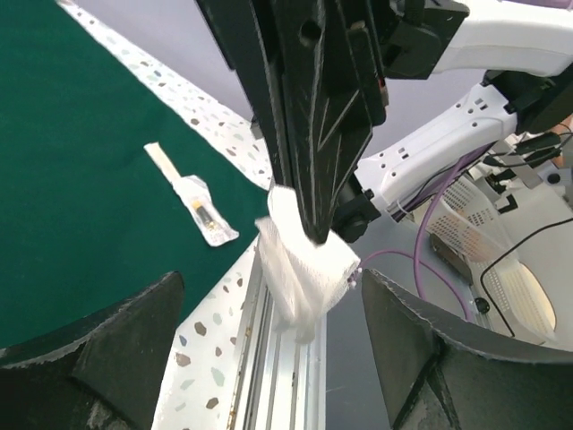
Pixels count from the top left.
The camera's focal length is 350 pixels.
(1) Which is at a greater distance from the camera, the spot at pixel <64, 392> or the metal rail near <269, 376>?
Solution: The metal rail near <269, 376>
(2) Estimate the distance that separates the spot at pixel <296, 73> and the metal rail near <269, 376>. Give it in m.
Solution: 0.348m
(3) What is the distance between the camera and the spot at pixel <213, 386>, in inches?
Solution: 13.7in
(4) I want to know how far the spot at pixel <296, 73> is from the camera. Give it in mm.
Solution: 136mm
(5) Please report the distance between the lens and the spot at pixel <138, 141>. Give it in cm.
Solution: 48.2cm
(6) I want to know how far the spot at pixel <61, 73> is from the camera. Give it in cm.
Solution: 47.0cm
